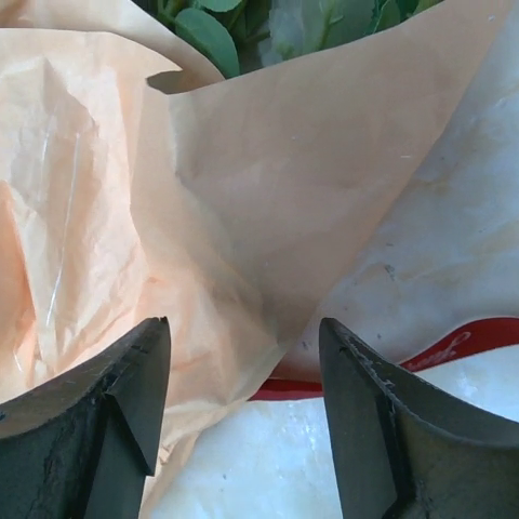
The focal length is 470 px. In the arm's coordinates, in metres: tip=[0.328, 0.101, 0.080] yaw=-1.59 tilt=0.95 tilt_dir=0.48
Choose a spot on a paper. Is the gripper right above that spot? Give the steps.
Paper: pixel (114, 202)
Where the gripper would land: (327, 301)
Offset right in the image ~ -0.068 m
Offset up in the image ~ 0.041 m
Image right, in the arm's axes = (cos(yaw), sin(yaw)) = (cos(-1.59), sin(-1.59)) = (-0.019, -1.000)
Image up, in the arm's axes = (-sin(yaw), cos(yaw)) = (1.000, -0.019)
Move = offset right * image right + offset up * image up = -0.068 * (-0.019, -1.000) + 0.041 * (1.000, -0.019) = (0.042, 0.067) m
Goal = tip + move = (0.328, 0.101) + (0.042, 0.067) = (0.370, 0.168) m
Length of the move = sqrt(0.042**2 + 0.067**2) = 0.079 m
Lined up (within 0.02 m)? 0.079 >= 0.02, so no
